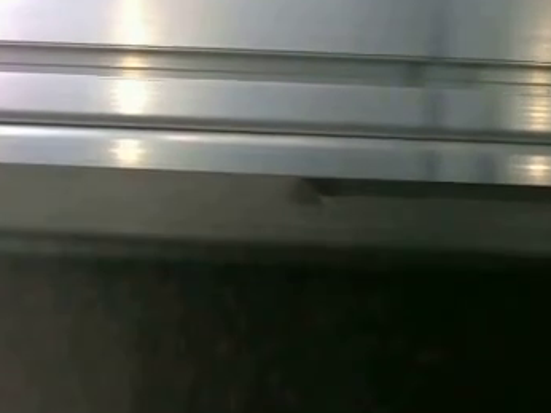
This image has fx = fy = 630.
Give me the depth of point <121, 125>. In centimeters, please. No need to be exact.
22 cm
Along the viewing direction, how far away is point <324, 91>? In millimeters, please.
213 mm
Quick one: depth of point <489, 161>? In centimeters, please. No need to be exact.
22 cm
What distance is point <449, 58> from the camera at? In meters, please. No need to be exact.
0.20 m
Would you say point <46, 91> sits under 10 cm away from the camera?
no
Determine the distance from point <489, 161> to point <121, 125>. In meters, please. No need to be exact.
0.13 m
